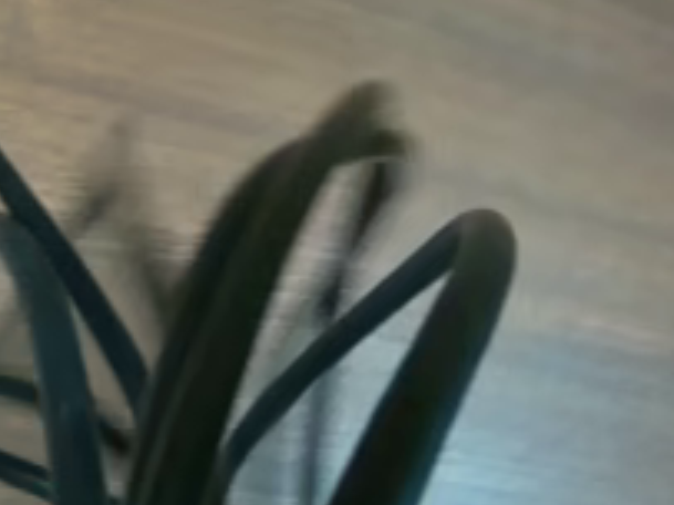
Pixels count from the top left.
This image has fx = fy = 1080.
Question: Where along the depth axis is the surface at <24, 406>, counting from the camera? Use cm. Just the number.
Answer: 34.8

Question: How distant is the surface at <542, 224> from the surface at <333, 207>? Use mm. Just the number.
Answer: 105

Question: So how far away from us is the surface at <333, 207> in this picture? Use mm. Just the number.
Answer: 422

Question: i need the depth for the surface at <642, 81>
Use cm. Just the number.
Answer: 51.8

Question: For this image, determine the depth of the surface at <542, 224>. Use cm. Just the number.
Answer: 48.0

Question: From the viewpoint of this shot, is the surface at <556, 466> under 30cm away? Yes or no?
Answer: No

